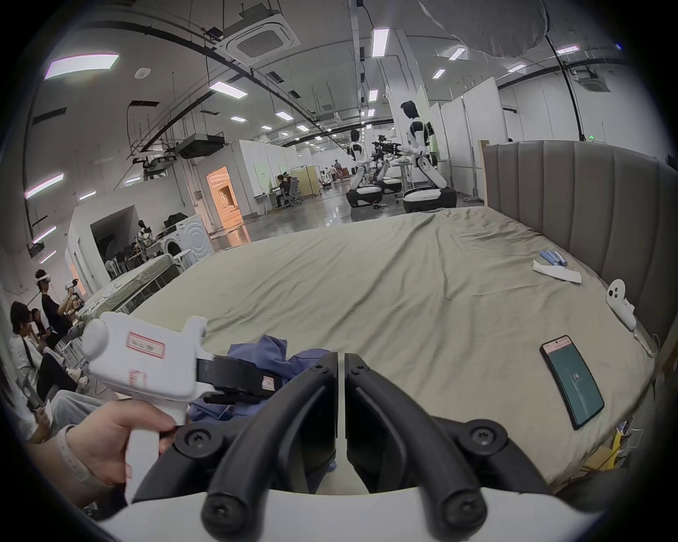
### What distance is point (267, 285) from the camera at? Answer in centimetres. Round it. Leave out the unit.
62

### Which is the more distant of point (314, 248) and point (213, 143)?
point (213, 143)

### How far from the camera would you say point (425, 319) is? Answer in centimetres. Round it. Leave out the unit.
34

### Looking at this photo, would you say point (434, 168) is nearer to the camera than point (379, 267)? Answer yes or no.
no

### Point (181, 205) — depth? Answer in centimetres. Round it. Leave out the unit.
582

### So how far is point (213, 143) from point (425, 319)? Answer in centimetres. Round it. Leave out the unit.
802

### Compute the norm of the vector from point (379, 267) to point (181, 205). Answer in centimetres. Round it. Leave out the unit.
841

